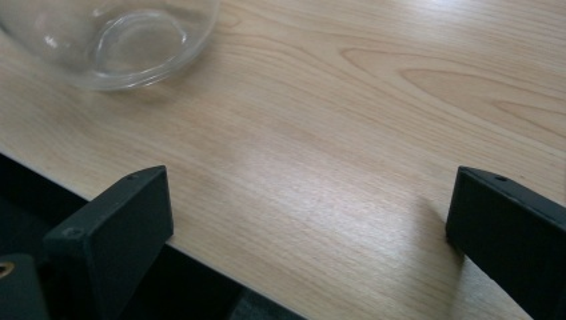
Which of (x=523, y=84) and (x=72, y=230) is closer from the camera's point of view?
(x=72, y=230)

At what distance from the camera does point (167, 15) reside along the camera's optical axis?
0.484ft

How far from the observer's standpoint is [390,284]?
8.9 cm

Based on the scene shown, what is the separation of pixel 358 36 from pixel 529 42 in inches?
3.15

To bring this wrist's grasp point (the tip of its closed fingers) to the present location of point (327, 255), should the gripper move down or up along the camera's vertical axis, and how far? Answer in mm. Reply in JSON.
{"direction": "down", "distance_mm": 24}

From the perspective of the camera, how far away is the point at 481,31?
14.0cm

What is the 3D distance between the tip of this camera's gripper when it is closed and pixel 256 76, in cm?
5.1

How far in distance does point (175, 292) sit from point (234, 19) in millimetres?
127

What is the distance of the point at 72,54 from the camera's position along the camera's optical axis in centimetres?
13.6

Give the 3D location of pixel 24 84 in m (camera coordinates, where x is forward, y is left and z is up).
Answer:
(0.130, 0.116, 0.034)

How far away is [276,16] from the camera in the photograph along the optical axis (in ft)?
0.484

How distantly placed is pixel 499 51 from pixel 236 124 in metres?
0.126

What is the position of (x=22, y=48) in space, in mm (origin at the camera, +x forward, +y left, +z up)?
(140, 126, 54)

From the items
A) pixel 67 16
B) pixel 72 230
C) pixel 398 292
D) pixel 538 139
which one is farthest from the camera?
pixel 67 16

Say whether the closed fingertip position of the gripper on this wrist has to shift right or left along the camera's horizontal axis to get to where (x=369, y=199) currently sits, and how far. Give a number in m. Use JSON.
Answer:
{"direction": "right", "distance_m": 0.022}

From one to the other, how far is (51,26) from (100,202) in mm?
129

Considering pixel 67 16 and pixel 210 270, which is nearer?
pixel 210 270

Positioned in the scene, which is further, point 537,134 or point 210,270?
point 537,134

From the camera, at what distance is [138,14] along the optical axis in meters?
0.148

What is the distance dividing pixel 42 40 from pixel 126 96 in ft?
0.189

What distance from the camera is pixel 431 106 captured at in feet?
0.395

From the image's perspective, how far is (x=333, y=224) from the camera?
0.322 feet

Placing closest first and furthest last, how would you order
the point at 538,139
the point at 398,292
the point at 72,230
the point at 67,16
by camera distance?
the point at 72,230
the point at 398,292
the point at 538,139
the point at 67,16

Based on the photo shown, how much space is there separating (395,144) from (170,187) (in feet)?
0.283

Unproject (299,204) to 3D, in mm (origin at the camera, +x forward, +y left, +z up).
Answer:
(102, -6, -16)

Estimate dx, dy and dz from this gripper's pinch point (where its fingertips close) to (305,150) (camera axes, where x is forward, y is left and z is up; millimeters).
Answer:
(-1, 0, 10)

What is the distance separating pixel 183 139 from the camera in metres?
0.115
